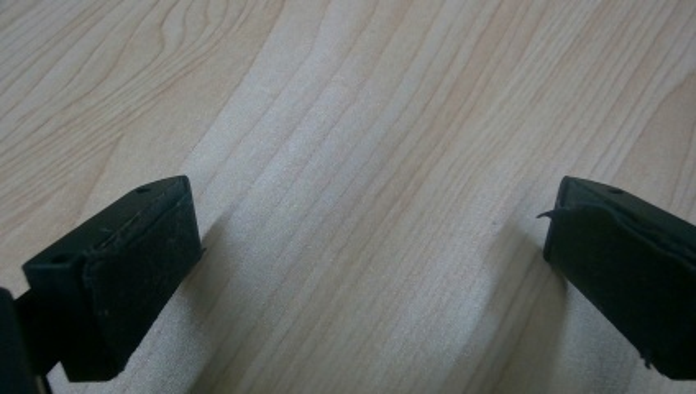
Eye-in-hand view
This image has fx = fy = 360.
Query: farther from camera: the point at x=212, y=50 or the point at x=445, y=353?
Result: The point at x=212, y=50
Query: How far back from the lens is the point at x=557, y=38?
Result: 12.6 cm
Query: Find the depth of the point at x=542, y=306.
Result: 9.2 cm
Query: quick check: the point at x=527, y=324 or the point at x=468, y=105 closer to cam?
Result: The point at x=527, y=324
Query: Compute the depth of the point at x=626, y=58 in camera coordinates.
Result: 12.3 cm
